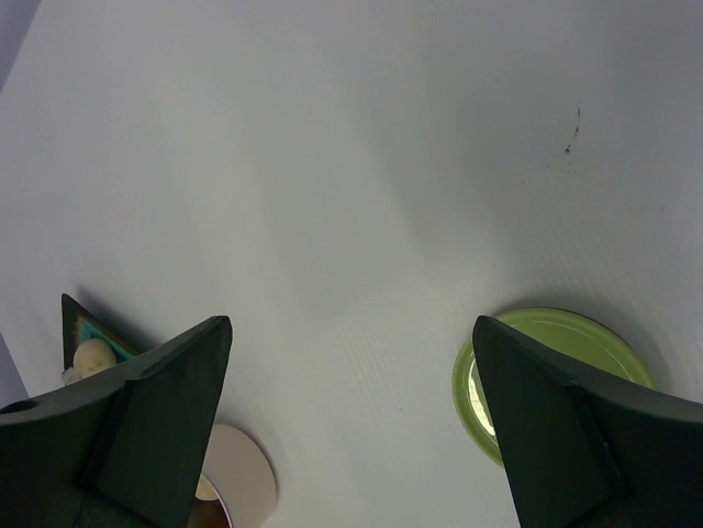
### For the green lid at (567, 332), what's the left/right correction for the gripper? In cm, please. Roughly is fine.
right 12 cm

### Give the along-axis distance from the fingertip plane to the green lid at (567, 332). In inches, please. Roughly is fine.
2 in

